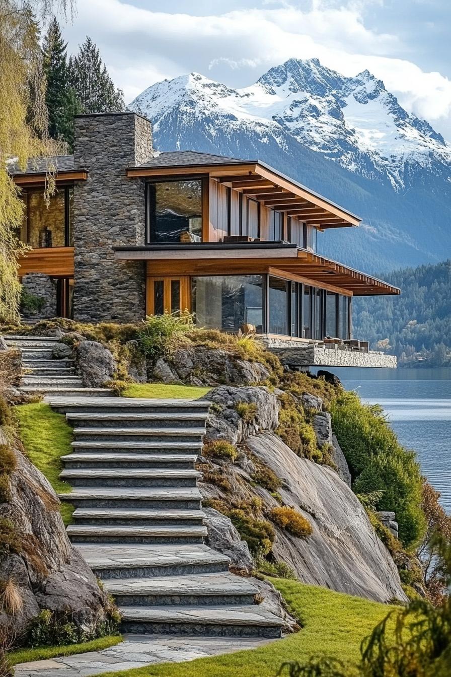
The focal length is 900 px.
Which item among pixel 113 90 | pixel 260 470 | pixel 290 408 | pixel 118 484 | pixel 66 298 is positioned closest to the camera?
pixel 118 484

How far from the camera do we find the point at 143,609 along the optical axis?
9.38 meters

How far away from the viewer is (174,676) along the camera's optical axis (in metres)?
7.42

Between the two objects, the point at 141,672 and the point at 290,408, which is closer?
the point at 141,672

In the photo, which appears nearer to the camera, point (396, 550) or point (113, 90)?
point (396, 550)

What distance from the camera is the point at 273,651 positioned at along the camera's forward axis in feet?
27.0

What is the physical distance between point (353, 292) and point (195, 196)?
40.6 feet

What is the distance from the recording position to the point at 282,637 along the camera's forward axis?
8977 millimetres

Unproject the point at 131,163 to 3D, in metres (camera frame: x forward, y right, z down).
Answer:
(29.44, -3.10, -5.75)

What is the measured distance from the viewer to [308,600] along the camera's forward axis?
1042cm

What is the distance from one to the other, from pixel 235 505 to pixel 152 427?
82.1 inches

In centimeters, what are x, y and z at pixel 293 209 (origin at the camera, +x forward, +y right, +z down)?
(3384, 258, -488)

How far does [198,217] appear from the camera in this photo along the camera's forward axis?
28.5m

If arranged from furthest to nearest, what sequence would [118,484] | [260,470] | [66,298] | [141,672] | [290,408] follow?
[66,298], [290,408], [260,470], [118,484], [141,672]

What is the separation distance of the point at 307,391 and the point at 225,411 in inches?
264

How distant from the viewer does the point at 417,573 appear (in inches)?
850

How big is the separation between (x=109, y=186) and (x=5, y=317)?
354 inches

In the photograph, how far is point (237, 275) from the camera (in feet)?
91.0

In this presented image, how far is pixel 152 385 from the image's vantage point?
1867 cm

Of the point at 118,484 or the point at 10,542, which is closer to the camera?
the point at 10,542

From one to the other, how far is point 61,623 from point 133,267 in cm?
2122

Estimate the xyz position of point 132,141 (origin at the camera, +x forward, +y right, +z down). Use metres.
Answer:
(29.56, -3.08, -6.48)

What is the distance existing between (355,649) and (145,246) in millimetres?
20566
